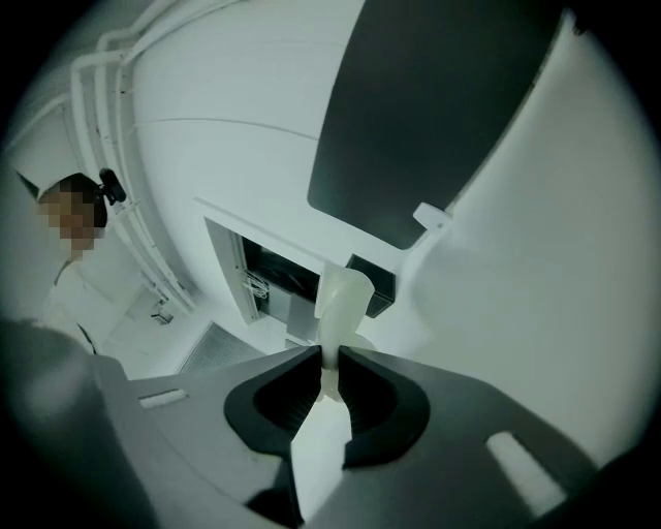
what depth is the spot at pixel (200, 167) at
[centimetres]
58.4 centimetres
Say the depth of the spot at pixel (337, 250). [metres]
0.672 metres
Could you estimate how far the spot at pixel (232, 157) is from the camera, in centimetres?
51.2 centimetres
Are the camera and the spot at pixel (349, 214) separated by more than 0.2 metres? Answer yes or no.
yes
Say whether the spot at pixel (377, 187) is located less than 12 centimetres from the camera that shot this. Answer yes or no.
no
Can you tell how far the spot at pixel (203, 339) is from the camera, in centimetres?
196.7 centimetres
